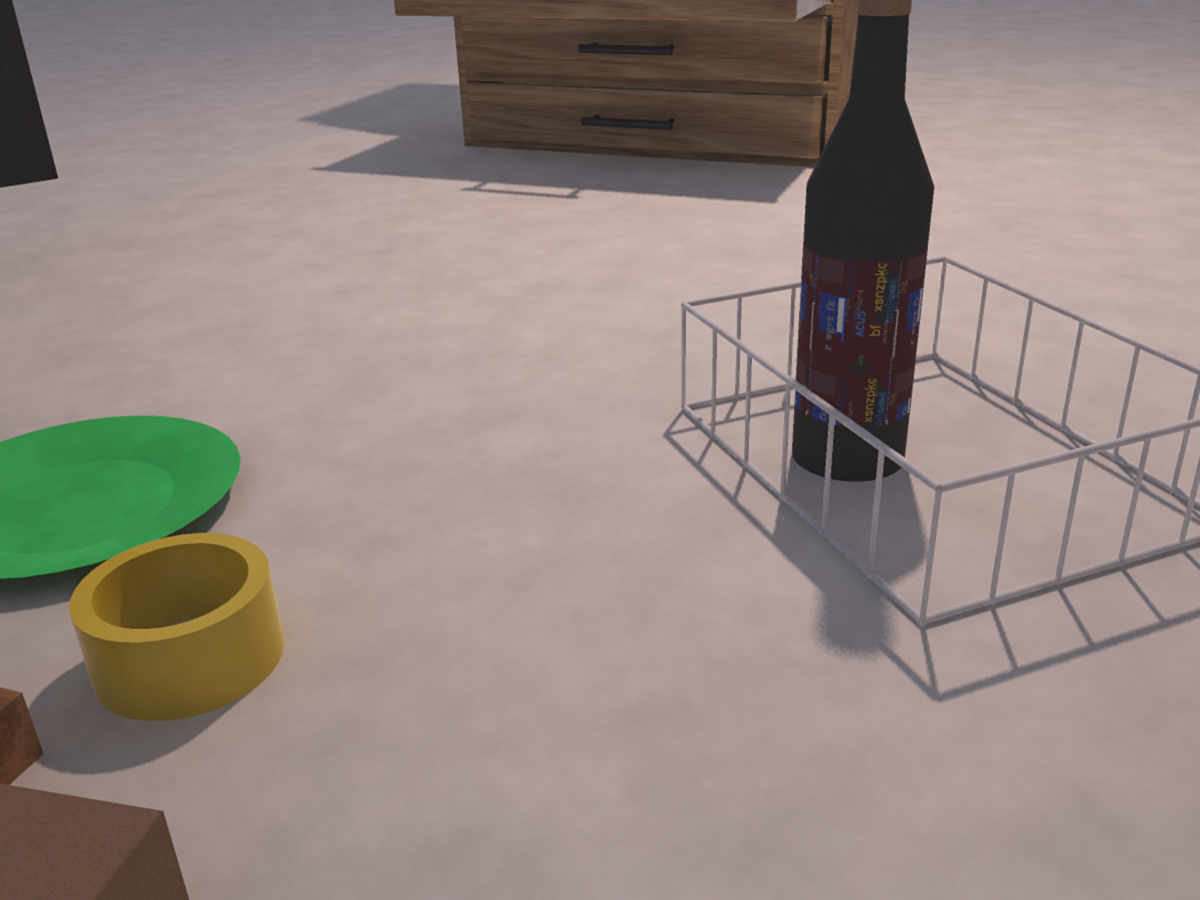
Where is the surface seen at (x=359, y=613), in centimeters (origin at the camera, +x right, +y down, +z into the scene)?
(-13.4, 9.1, 61.6)

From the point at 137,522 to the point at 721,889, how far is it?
1.474 feet

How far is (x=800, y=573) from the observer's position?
63.7 centimetres

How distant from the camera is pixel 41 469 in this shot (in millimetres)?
768

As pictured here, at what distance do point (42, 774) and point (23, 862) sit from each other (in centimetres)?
13.3

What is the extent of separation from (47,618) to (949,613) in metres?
0.497

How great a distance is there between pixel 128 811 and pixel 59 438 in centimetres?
45.9

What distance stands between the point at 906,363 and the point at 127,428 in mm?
547

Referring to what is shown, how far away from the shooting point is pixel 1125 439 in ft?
1.924

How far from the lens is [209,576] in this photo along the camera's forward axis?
0.606m

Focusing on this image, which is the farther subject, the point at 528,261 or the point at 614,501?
the point at 528,261

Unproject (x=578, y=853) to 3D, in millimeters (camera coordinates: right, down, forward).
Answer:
(-9, 168, 461)

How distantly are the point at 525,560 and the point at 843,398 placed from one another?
0.226m

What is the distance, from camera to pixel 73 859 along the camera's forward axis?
1.284 ft

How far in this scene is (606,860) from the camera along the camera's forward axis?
1.500 ft

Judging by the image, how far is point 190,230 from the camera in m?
1.302

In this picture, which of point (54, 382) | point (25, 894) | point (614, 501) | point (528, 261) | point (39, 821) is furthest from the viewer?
point (528, 261)

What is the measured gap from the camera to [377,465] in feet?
2.524

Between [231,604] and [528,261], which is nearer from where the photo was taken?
[231,604]

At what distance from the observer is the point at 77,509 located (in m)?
0.720

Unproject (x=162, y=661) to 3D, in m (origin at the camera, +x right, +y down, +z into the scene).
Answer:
(-0.208, 0.100, 0.526)

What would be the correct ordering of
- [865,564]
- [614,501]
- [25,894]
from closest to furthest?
[25,894] < [865,564] < [614,501]

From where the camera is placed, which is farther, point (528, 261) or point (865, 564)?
point (528, 261)
